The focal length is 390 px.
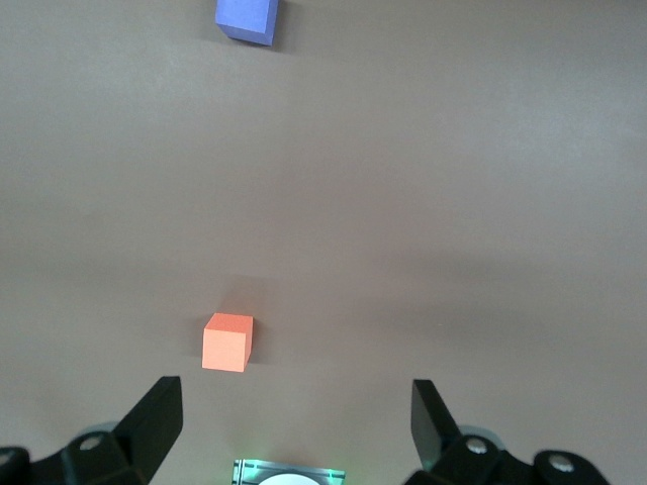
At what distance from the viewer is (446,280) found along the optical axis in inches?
23.67

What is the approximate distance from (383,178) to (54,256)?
50.6 centimetres

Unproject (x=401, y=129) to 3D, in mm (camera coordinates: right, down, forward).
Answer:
(106, -160, 546)

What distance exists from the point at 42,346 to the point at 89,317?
95mm

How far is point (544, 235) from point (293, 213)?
378 millimetres

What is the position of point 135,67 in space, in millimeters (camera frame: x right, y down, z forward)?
(-255, -238, 521)

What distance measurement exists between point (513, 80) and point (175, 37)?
0.458 meters

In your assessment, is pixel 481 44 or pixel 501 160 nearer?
pixel 481 44

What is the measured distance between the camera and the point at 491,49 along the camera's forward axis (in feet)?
1.708

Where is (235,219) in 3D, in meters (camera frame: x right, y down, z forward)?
(-0.134, -0.036, 0.575)

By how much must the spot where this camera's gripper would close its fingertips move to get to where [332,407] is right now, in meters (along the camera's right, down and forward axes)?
(0.021, 0.216, 0.493)

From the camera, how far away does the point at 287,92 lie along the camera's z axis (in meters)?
0.531

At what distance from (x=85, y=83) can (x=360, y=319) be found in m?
0.516

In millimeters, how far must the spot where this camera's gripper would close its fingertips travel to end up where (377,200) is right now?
433

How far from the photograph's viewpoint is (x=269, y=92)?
53.1cm

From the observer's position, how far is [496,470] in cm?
9.7

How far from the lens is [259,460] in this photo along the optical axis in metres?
0.683

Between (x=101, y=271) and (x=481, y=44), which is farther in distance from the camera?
(x=101, y=271)

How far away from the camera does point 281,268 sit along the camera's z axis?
1.949 feet

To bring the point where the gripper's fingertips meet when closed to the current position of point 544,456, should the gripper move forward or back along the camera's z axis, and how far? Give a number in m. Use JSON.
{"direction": "back", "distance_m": 0.064}

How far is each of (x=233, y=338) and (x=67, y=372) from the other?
0.309 metres

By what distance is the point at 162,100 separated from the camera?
53.2 centimetres

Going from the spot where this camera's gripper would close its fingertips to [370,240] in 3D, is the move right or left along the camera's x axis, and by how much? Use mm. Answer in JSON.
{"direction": "right", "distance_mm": 77}

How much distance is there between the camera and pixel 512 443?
2.223ft
